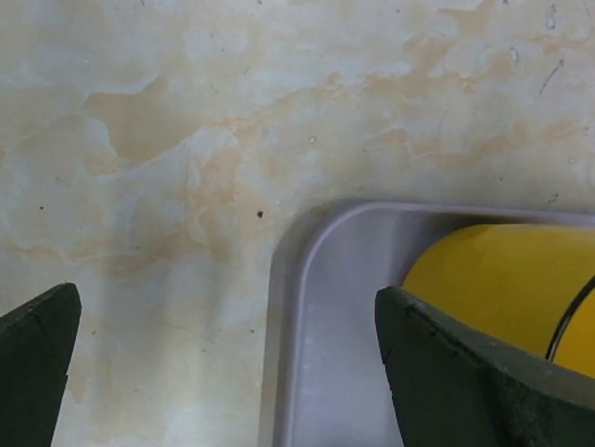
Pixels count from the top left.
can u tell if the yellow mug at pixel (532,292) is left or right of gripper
Right
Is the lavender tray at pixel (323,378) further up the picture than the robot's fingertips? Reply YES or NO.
NO
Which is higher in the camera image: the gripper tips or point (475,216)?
Point (475,216)
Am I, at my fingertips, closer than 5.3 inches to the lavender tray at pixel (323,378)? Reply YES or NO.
YES
